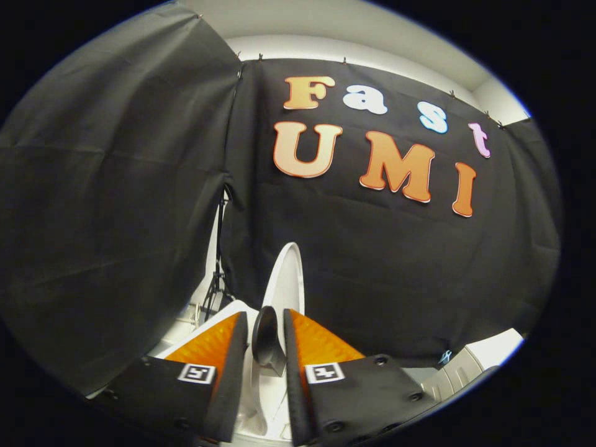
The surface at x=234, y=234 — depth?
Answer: 117.6 centimetres.
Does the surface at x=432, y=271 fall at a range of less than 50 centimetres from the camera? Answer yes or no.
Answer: No.
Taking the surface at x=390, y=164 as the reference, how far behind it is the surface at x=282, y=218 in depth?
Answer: 19.1 centimetres.
